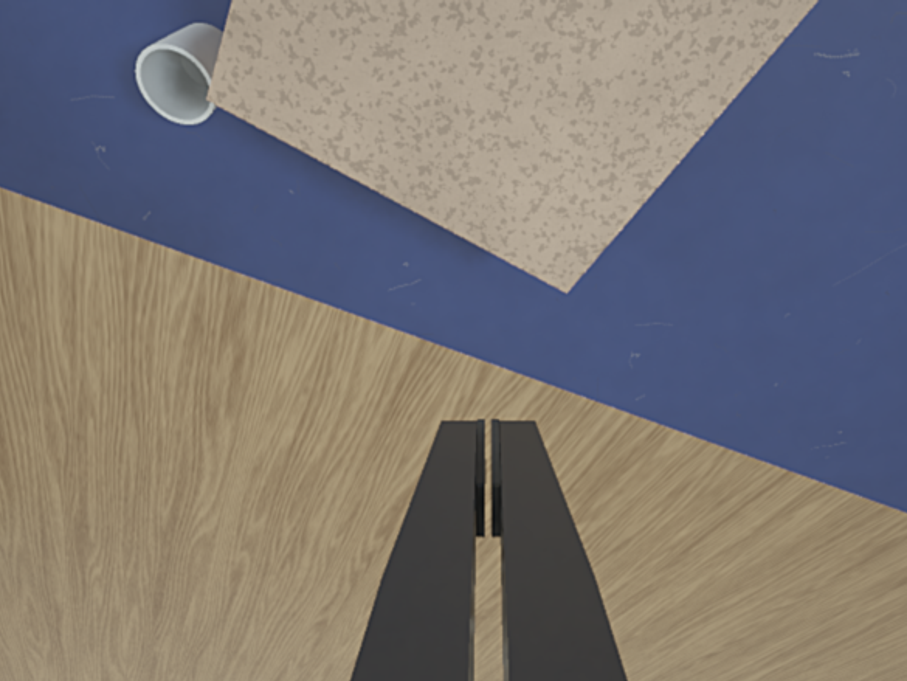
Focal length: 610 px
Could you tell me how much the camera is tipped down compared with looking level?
49 degrees

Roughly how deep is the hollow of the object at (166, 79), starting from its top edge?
1.5 inches

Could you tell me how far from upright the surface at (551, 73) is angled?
90 degrees

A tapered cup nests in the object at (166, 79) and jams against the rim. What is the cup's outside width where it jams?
1.2 inches

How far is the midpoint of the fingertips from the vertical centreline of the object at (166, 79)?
5.8 inches

